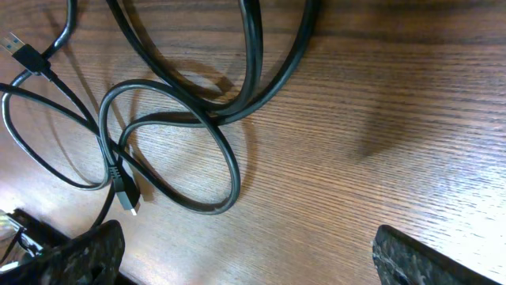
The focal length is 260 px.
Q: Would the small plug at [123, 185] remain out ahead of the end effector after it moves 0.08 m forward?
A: yes
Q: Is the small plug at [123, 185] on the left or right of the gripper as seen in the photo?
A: left
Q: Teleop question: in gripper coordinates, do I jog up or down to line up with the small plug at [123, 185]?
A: down
